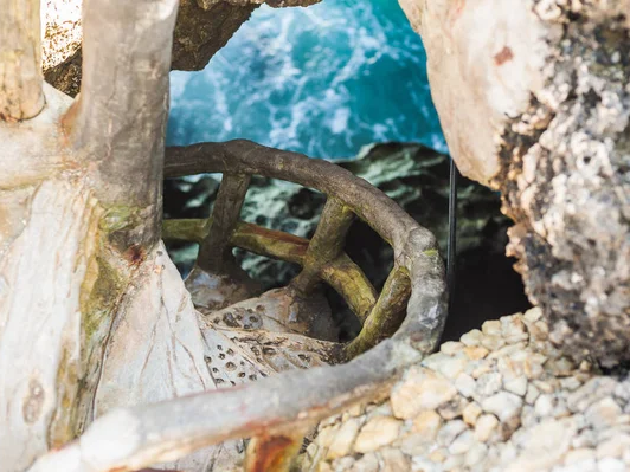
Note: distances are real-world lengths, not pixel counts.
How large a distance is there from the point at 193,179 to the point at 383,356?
3091 mm

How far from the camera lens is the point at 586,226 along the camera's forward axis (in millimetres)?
1326

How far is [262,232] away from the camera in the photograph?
311cm

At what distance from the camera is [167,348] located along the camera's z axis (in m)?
1.88

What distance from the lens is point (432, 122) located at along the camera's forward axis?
17.1ft

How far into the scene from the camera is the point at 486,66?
1476mm

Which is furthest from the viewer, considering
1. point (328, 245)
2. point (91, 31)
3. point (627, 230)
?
point (328, 245)

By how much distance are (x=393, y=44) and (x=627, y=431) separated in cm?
434

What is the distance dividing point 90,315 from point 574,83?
3.62 ft

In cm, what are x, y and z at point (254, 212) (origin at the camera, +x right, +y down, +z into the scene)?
(-33, -13, 425)

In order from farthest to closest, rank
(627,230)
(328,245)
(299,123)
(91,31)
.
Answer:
(299,123) > (328,245) > (91,31) > (627,230)

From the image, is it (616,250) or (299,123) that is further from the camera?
(299,123)

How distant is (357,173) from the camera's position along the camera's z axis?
15.0 feet

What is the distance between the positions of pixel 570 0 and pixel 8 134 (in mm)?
1156

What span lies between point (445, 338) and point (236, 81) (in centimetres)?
245

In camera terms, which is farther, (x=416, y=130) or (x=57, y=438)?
(x=416, y=130)

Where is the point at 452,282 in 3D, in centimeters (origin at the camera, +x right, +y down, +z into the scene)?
(46, 15, 260)

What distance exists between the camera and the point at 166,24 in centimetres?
151

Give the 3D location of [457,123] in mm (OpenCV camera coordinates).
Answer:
(297, -234, 1615)

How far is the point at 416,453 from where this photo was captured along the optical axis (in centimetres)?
148

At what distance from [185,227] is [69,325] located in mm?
1561

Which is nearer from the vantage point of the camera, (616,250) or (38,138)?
(616,250)

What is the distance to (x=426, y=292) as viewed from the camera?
73.2 inches
